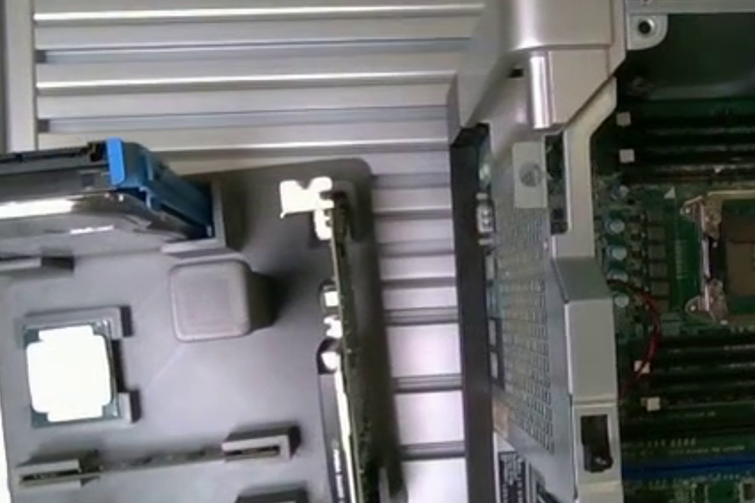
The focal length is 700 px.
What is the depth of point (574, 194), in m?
0.26
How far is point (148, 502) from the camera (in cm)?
39.0
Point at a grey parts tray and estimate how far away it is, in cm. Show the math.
Location: (143, 475)
Endpoints: (0, 381), (384, 342)
Size in pixels = √((384 - 0)² + (381 - 342)²) = 386 px
Actual size ≈ 21.7 cm
Depth = focal length · actual size / size in pixels = 700 · 21.7 / 386 = 39.4 cm
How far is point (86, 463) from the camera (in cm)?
37.8
